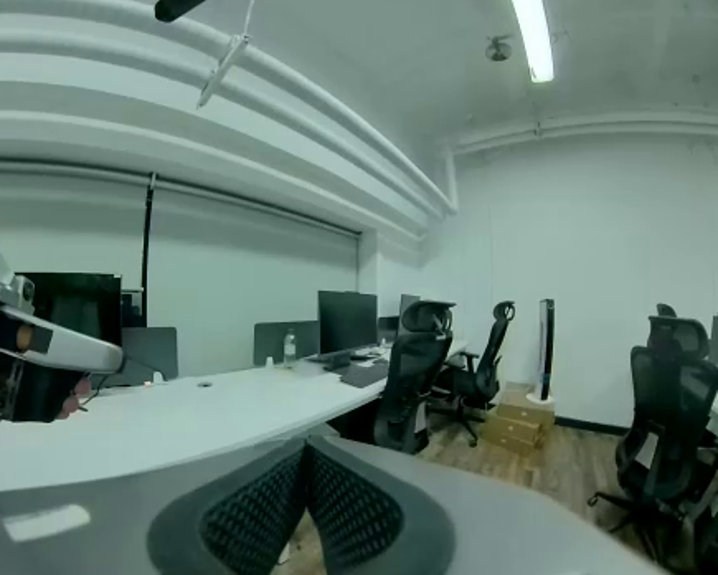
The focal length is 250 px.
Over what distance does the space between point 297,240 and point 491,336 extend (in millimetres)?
1656

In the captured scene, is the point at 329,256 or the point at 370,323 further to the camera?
the point at 329,256

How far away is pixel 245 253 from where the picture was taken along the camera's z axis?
1.45 meters

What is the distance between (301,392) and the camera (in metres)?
0.96

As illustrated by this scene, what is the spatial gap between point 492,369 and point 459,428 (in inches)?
26.23

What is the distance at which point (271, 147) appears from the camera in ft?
4.22

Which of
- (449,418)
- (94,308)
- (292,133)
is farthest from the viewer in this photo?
(449,418)

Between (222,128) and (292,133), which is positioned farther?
(292,133)

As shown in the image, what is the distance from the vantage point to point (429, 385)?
1340 millimetres

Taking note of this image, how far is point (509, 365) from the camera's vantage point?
7.913 feet

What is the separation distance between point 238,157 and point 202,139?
0.743ft

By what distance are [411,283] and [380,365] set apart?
158.2 cm

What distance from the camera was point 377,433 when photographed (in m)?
1.10

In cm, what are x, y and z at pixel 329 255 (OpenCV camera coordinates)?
(-24.4, -27.3, 209.1)

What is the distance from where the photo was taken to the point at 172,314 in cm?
107.4

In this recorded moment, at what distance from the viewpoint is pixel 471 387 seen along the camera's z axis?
195.2 centimetres

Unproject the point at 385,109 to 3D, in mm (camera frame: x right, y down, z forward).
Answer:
(333, -1830, 2377)

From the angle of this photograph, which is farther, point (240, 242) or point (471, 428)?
point (471, 428)

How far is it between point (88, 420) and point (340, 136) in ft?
7.22

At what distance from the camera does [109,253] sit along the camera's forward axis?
83.2 cm

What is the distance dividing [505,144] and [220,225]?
9.092 feet

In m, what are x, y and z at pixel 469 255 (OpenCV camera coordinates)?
(1.216, -0.361, 2.737)

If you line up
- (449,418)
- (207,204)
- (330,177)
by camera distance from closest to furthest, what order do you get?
(207,204)
(330,177)
(449,418)
